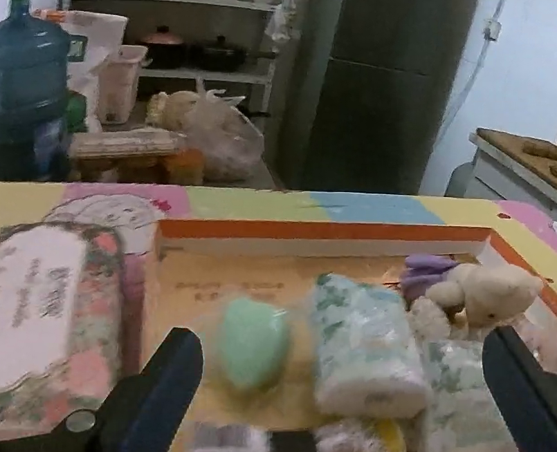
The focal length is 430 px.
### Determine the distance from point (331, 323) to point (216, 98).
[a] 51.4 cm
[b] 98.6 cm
b

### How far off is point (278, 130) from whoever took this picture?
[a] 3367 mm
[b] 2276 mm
b

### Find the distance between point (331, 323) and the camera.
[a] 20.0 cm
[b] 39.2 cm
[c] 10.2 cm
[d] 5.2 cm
a

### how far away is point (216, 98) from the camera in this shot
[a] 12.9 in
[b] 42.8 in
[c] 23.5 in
b

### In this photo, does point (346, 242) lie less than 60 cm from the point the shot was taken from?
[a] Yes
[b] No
a

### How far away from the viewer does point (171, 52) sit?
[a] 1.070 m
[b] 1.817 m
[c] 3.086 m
b

